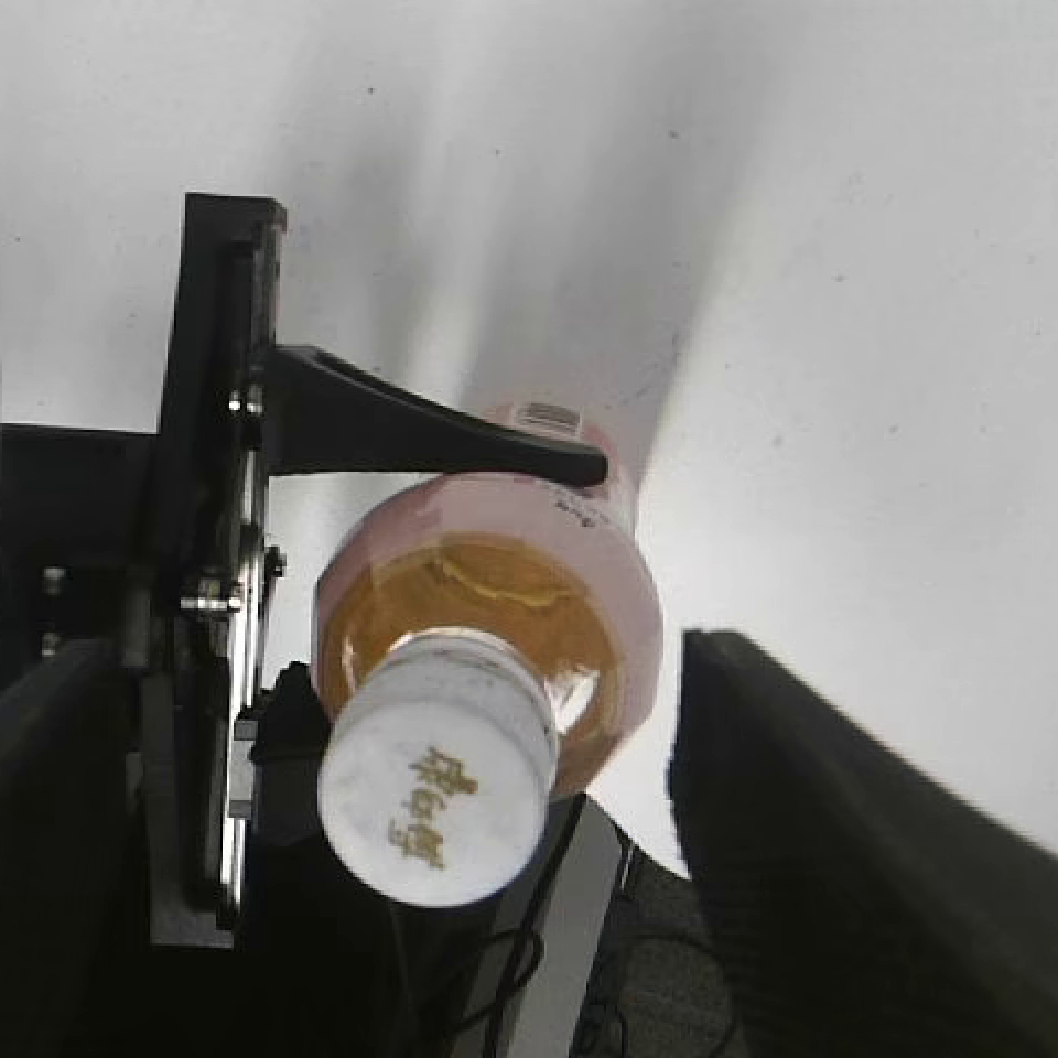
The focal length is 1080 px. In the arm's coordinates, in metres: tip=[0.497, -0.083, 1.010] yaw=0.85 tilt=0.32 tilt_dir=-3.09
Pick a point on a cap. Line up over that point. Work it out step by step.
Cap: at (444, 748)
Going straight down, the gripper lands at: (427, 668)
Offset right in the picture ~ 0.002 m
Offset up in the picture ~ -0.007 m
Picture right, in the arm's axes = (cos(yaw), sin(yaw)) = (cos(0.85), sin(0.85)) = (0.660, 0.751)
Picture up, in the arm's axes = (-sin(yaw), cos(yaw)) = (-0.751, 0.660)
Move = offset right * picture right + offset up * picture up = 0.002 * (0.660, 0.751) + (-0.007) * (-0.751, 0.660) = (0.007, -0.003) m
Target = tip + move = (0.497, -0.083) + (0.007, -0.003) = (0.504, -0.086) m
Distance to move = sqrt(0.007**2 + (-0.003)**2) = 0.008 m
Lined up already (within 0.02 m)? 0.008 < 0.02, so yes
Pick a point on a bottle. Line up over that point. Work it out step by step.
Bottle: at (488, 618)
Going straight down, the gripper lands at: (427, 668)
Offset right in the picture ~ 0.003 m
Offset up in the picture ~ -0.004 m
Picture right, in the arm's axes = (cos(yaw), sin(yaw)) = (cos(0.85), sin(0.85)) = (0.660, 0.751)
Picture up, in the arm's axes = (-sin(yaw), cos(yaw)) = (-0.751, 0.660)
Move = offset right * picture right + offset up * picture up = 0.003 * (0.660, 0.751) + (-0.004) * (-0.751, 0.660) = (0.005, 0.000) m
Target = tip + move = (0.497, -0.083) + (0.005, 0.000) = (0.502, -0.083) m
Distance to move = sqrt(0.005**2 + 0.000**2) = 0.005 m
Lined up already (within 0.02 m)? 0.005 < 0.02, so yes
